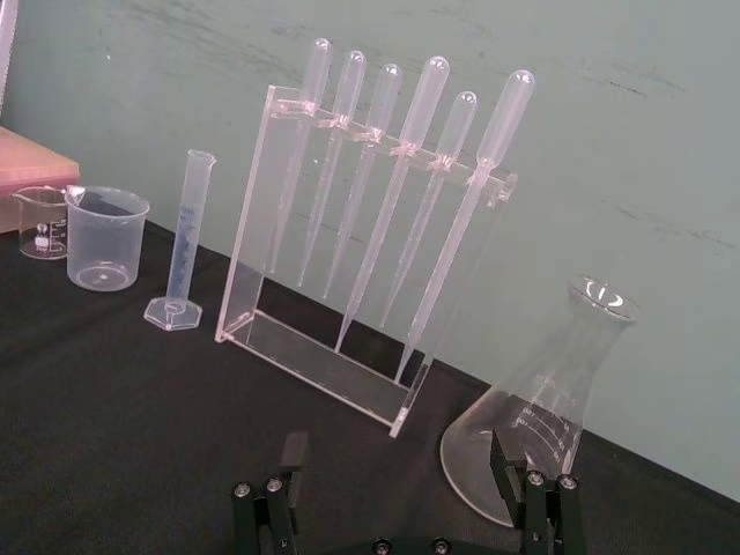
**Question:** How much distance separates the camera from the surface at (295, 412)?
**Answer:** It's 12 in away.

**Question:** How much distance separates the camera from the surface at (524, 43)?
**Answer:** It's 21 in away.

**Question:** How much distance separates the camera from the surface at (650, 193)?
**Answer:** It's 21 in away.

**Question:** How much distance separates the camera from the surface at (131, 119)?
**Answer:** It's 30 in away.

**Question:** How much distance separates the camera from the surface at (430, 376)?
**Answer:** It's 15 in away.

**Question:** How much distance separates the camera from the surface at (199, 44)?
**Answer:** It's 27 in away.

